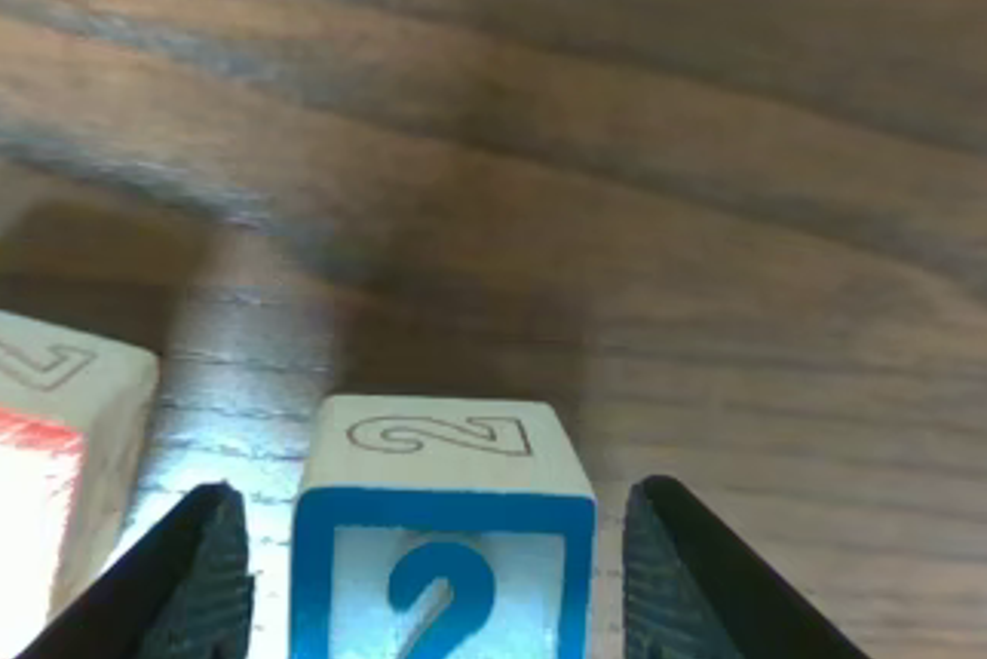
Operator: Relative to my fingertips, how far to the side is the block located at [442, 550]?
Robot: 0.2cm right
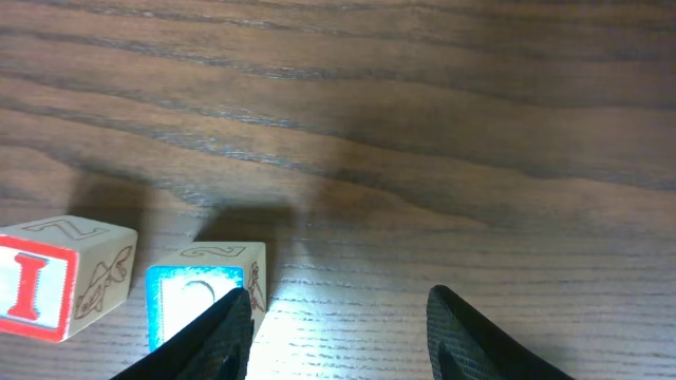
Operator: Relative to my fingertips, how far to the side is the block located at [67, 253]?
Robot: 8.0cm left
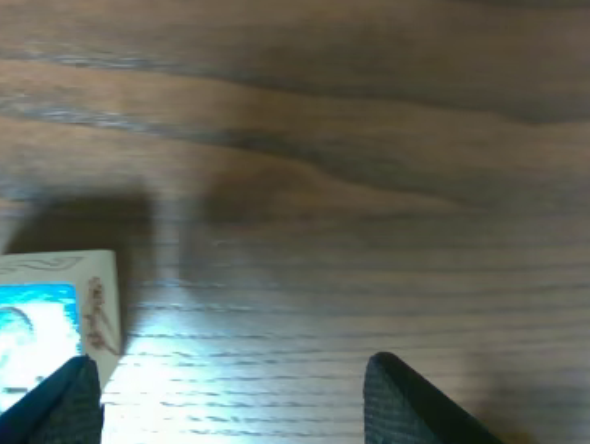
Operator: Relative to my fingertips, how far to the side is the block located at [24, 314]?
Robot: 4.0cm left
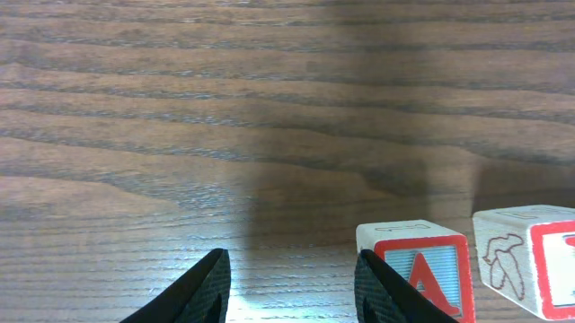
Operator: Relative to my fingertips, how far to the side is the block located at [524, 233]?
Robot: 7.5cm right
